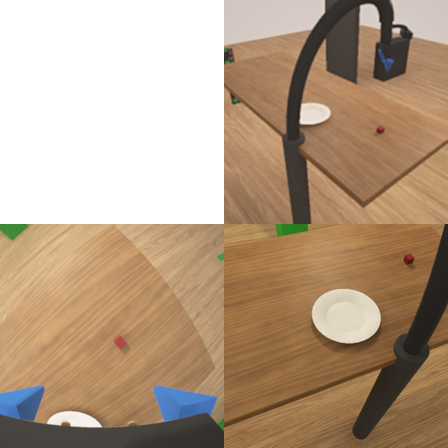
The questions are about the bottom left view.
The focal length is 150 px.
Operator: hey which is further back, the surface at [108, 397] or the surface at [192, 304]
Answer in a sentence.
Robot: Comparing the surface at [192, 304] and the surface at [108, 397], the more distant object is the surface at [192, 304].
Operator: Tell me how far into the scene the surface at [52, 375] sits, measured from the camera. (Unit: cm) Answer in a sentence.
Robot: The camera sees the surface at [52, 375] at a depth of 37.9 cm.
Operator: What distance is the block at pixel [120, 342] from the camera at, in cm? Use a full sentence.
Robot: The distance between the camera and the block at pixel [120, 342] comes out to 36.0 cm.
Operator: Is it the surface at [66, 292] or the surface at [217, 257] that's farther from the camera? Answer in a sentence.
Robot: Checking the surface at [66, 292] against the surface at [217, 257], the farther from the camera turns out to be the surface at [217, 257].
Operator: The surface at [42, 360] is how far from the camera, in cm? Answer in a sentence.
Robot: The distance from the camera to the surface at [42, 360] is 37.0 cm.
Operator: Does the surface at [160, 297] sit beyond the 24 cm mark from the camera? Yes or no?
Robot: Yes.
